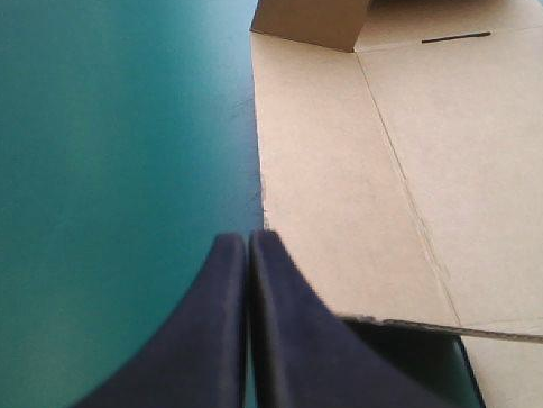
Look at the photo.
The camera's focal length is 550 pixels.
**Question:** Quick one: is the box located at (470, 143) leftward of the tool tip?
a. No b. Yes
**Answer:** a.

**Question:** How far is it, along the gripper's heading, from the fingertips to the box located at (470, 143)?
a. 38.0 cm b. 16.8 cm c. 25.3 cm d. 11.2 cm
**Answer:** c.

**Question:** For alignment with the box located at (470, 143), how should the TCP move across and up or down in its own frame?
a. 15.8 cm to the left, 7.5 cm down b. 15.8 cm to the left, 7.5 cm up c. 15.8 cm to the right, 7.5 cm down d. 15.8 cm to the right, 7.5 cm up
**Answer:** c.

